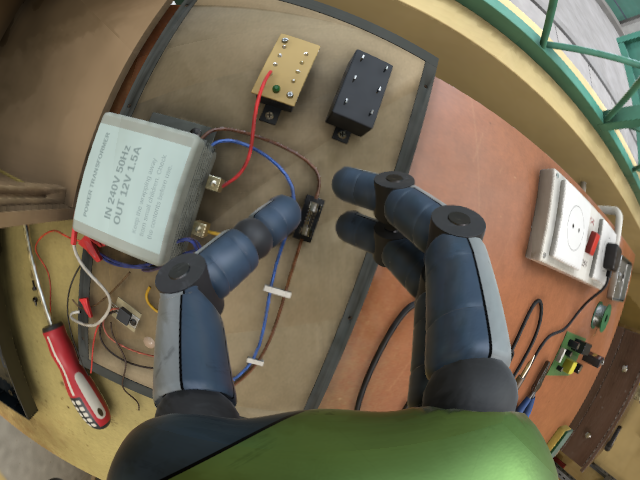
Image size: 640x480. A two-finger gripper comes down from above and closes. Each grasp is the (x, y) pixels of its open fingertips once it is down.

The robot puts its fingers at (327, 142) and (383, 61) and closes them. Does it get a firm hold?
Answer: Yes

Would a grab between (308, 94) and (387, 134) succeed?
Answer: Yes

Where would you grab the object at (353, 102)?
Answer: [[320, 85], [388, 115]]

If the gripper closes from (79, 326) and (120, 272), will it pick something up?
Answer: Yes

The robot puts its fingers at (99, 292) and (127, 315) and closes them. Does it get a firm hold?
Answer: Yes

